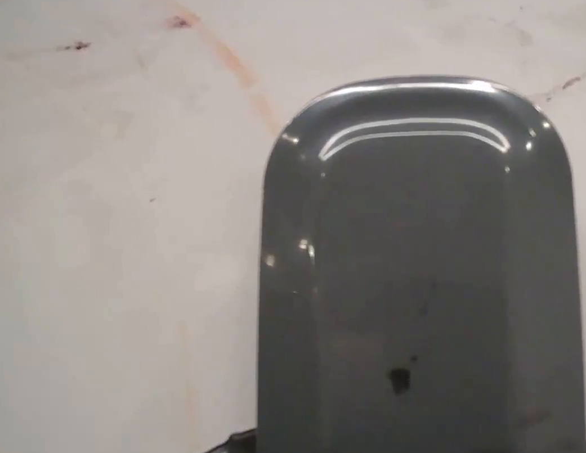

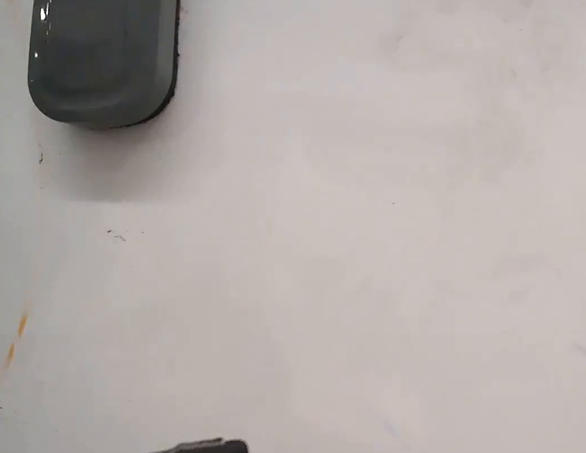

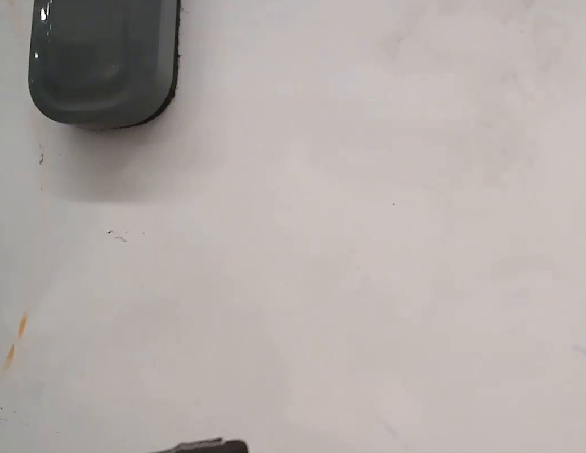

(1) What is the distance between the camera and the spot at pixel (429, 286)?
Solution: Roughly 8.3 inches.
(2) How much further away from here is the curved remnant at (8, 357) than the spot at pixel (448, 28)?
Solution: Roughly 1.6 inches.
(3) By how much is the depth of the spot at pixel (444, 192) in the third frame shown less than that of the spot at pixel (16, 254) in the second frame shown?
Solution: 1.9 inches.
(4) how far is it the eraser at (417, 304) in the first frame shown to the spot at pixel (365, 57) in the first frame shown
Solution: Roughly 2.6 inches.
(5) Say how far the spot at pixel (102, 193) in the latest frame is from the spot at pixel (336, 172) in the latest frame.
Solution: Roughly 4.0 inches.
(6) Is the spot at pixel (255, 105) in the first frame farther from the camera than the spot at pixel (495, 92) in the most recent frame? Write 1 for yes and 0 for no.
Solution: 0
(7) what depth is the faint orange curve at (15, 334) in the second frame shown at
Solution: Roughly 10.2 inches.
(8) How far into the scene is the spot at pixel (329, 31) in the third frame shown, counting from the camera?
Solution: Roughly 9.1 inches.
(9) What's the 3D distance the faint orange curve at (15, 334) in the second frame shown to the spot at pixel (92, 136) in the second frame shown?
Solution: Roughly 3.7 inches.
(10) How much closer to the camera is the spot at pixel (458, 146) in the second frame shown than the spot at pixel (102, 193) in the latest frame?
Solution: 1.5 inches.
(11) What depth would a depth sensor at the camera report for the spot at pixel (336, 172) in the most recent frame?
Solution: Roughly 8.8 inches.
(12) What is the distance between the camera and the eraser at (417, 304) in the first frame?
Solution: Roughly 3.8 inches.
